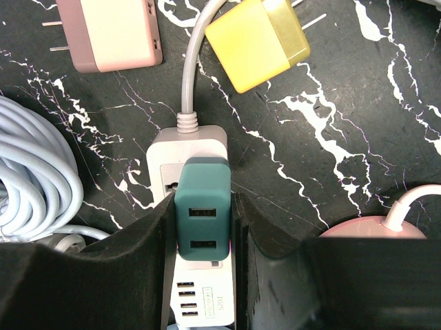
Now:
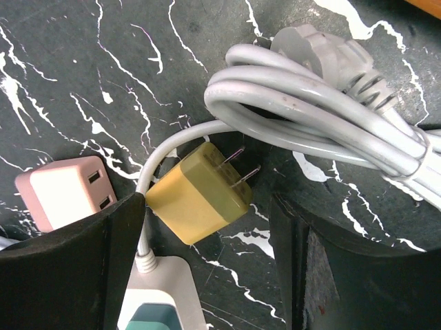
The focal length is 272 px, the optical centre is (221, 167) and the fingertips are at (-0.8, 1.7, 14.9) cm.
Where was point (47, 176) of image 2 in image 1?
out of view
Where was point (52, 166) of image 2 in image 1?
out of view
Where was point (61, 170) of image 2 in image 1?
out of view
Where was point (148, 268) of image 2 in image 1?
[191, 128]
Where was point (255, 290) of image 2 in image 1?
[289, 165]
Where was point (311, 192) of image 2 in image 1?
[362, 53]
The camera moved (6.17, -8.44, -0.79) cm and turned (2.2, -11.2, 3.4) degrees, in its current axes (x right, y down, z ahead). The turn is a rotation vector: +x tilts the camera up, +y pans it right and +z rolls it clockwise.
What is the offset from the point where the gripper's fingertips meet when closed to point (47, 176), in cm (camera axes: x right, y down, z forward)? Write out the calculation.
Same point in image 1: out of view, so can't triangulate
Depth by eye: about 15.2 cm
Right of the camera = (x - centre x) * depth / focal length = (47 - 221) * 15.2 / 272 = -9.7 cm
Down from the camera = (y - centre y) * depth / focal length = (176 - 167) * 15.2 / 272 = 0.5 cm
From the fingertips = (right, down, depth) - fingertips = (-9.7, 0.5, 15.2) - (-0.8, 1.7, 14.9) = (-8.9, -1.2, 0.3) cm
Would the fingertips close on that exact spot? no
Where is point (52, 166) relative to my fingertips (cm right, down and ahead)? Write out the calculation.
Same point in image 1: out of view, so can't triangulate
Depth by eye: about 15.9 cm
Right of the camera = (x - centre x) * depth / focal length = (52 - 221) * 15.9 / 272 = -9.9 cm
Down from the camera = (y - centre y) * depth / focal length = (166 - 167) * 15.9 / 272 = -0.1 cm
From the fingertips = (right, down, depth) - fingertips = (-9.9, -0.1, 15.9) - (-0.8, 1.7, 14.9) = (-9.1, -1.8, 1.0) cm
Would the fingertips close on that exact spot? no
